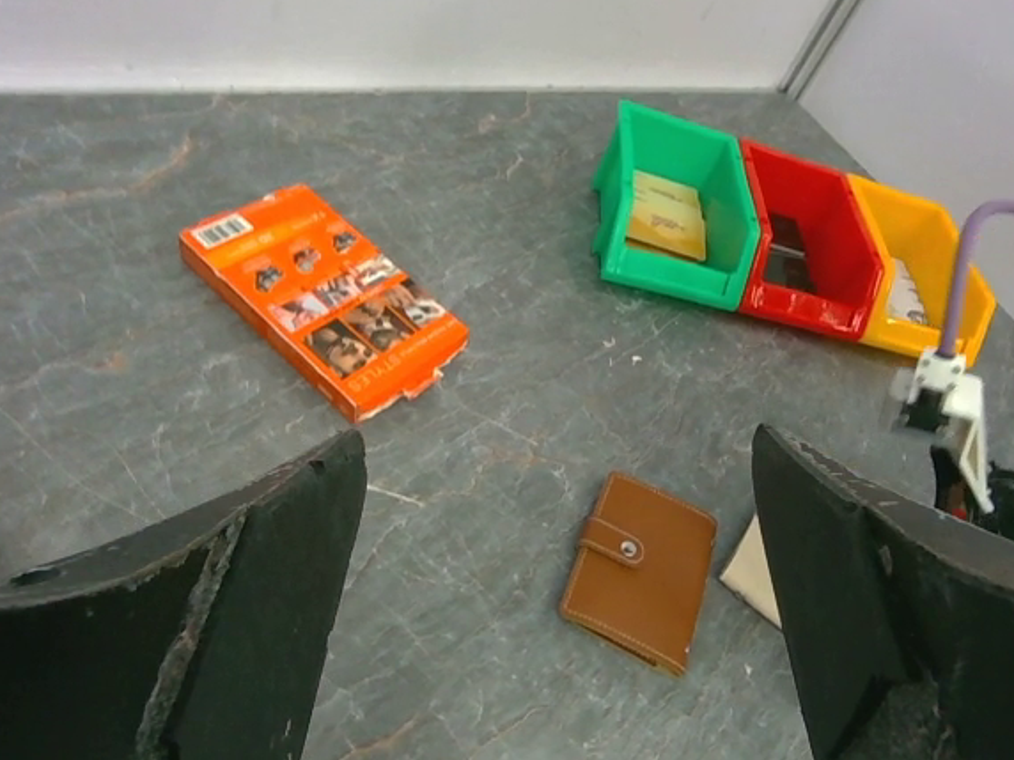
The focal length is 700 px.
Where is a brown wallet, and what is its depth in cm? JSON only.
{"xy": [635, 590], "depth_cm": 40.4}
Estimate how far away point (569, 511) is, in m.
0.442
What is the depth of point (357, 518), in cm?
14.4
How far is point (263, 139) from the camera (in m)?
0.564
